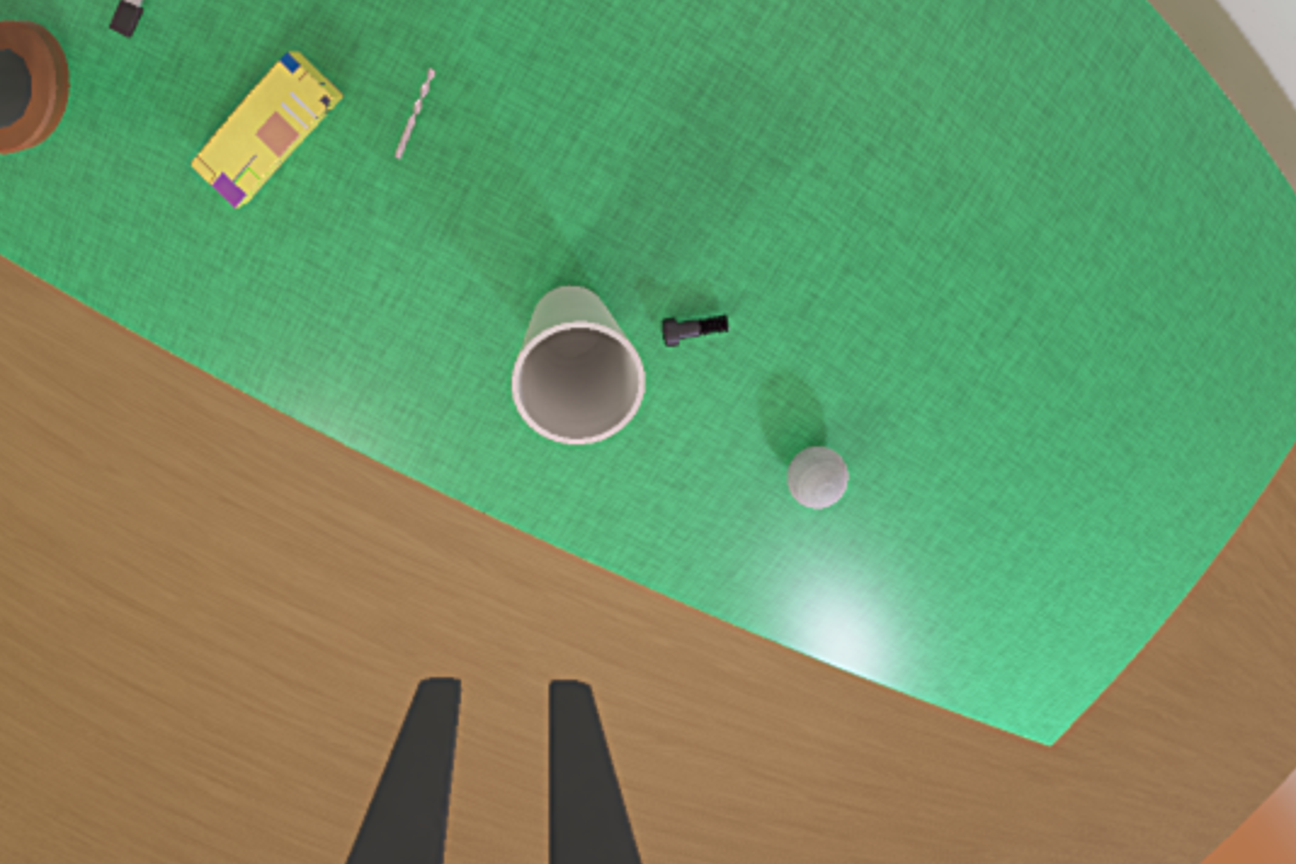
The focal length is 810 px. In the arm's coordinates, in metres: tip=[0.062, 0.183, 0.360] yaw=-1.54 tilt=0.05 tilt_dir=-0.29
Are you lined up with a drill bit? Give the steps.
Drill bit: pixel (411, 120)
Going straight down, the gripper lands at: (525, 211)
Gap right in the image ≈ -0.067 m
Gap up in the image ≈ 0.057 m
Image right, in the arm's axes = (cos(yaw), sin(yaw)) = (cos(-1.54), sin(-1.54)) = (0.031, -1.000)
Image up, in the arm's axes = (-sin(yaw), cos(yaw)) = (1.000, 0.031)
Move = gap right · image right + gap up · image up = -0.067 · (0.031, -1.000) + 0.057 · (1.000, 0.031) = (0.055, 0.069) m
New position = tip + move = (0.062, 0.183) + (0.055, 0.069) = (0.117, 0.252) m
Distance to move = √(0.055² + 0.069²) = 0.088 m
Lined up (within 0.02 m)? 0.088 ≥ 0.02, so no
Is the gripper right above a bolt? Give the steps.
Bolt: pixel (692, 328)
Going straight down, the gripper lands at: (525, 211)
Gap right in the image ≈ 0.105 m
Gap up in the image ≈ -0.070 m
Image right, in the arm's axes = (cos(yaw), sin(yaw)) = (cos(-1.54), sin(-1.54)) = (0.031, -1.000)
Image up, in the arm's axes = (-sin(yaw), cos(yaw)) = (1.000, 0.031)
Move = gap right · image right + gap up · image up = 0.105 · (0.031, -1.000) + (-0.070) · (1.000, 0.031) = (-0.067, -0.107) m
New position = tip + move = (0.062, 0.183) + (-0.067, -0.107) = (-0.005, 0.076) m
Distance to move = √((-0.067)² + (-0.107)²) = 0.126 m
Lined up (within 0.02 m)? 0.126 ≥ 0.02, so no
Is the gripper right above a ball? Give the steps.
Ball: pixel (816, 476)
Going straight down, the gripper lands at: (525, 211)
Gap right in the image ≈ 0.194 m
Gap up in the image ≈ -0.164 m
Image right, in the arm's axes = (cos(yaw), sin(yaw)) = (cos(-1.54), sin(-1.54)) = (0.031, -1.000)
Image up, in the arm's axes = (-sin(yaw), cos(yaw)) = (1.000, 0.031)
Move = gap right · image right + gap up · image up = 0.194 · (0.031, -1.000) + (-0.164) · (1.000, 0.031) = (-0.158, -0.199) m
New position = tip + move = (0.062, 0.183) + (-0.158, -0.199) = (-0.096, -0.016) m
Distance to move = √((-0.158)² + (-0.199)²) = 0.254 m
Lined up (within 0.02 m)? 0.254 ≥ 0.02, so no
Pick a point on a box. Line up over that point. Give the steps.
Box: pixel (265, 129)
Going straight down, the gripper lands at: (525, 211)
Gap right in the image ≈ -0.151 m
Gap up in the image ≈ 0.057 m
Image right, in the arm's axes = (cos(yaw), sin(yaw)) = (cos(-1.54), sin(-1.54)) = (0.031, -1.000)
Image up, in the arm's axes = (-sin(yaw), cos(yaw)) = (1.000, 0.031)
Move = gap right · image right + gap up · image up = -0.151 · (0.031, -1.000) + 0.057 · (1.000, 0.031) = (0.052, 0.153) m
New position = tip + move = (0.062, 0.183) + (0.052, 0.153) = (0.114, 0.336) m
Distance to move = √(0.052² + 0.153²) = 0.162 m
Lined up already (within 0.02 m)? 0.162 ≥ 0.02, so no
